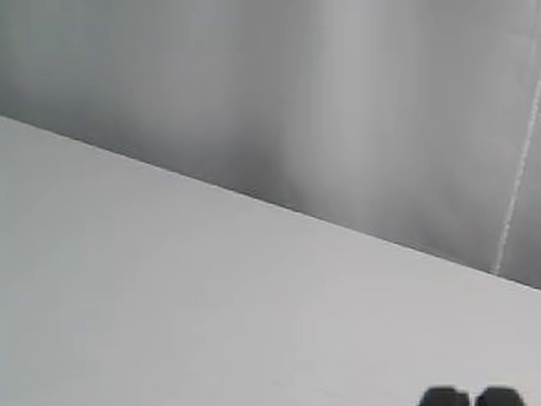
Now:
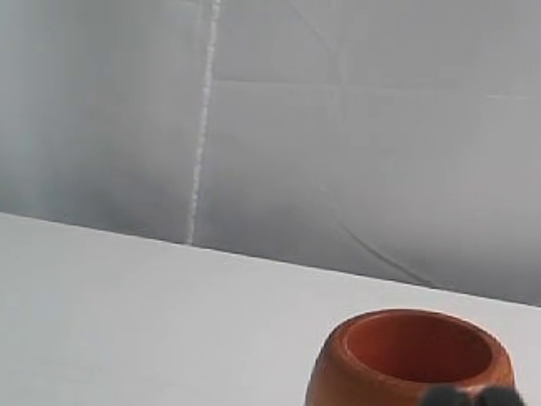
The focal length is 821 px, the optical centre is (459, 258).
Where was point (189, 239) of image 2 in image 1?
[497, 267]
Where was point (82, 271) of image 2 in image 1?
[402, 296]
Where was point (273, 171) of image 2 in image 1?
out of view
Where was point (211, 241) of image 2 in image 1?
[518, 272]
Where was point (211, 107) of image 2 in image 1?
[532, 140]
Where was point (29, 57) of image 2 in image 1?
[374, 85]
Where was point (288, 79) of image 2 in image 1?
out of view
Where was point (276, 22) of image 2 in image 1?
out of view
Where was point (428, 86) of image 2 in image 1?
out of view
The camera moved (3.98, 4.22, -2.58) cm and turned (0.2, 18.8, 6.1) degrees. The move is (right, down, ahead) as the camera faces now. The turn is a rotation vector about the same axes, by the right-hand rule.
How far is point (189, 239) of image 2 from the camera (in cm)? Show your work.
Same point in image 1: (497, 267)
Lens distortion: small
With the camera's turn undone = (497, 267) rotated by (-0.2, -18.8, -6.1) degrees = (223, 281)
Parallax in y = 281 - 239 = 42 px
Pixels from centre = 281 - 258 = 23 px
Depth = (focal length · move down - pixels from centre · move ahead) / parallax = (821 · 4.22 - 23 · (-2.58)) / 42 = (3464.62 - (-59.34)) / 42 = 3523.96 / 42 = 83.9 cm
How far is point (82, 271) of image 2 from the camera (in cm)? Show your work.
Same point in image 1: (402, 296)
Lens distortion: small
With the camera's turn undone = (402, 296) rotated by (-0.2, -18.8, -6.1) degrees = (120, 324)
Parallax in y = 324 - 271 = 53 px
Pixels from centre = 324 - 258 = 66 px
Depth = (focal length · move down - pixels from centre · move ahead) / parallax = (821 · 4.22 - 66 · (-2.58)) / 53 = (3464.62 - (-170.28)) / 53 = 3634.9 / 53 = 68.6 cm
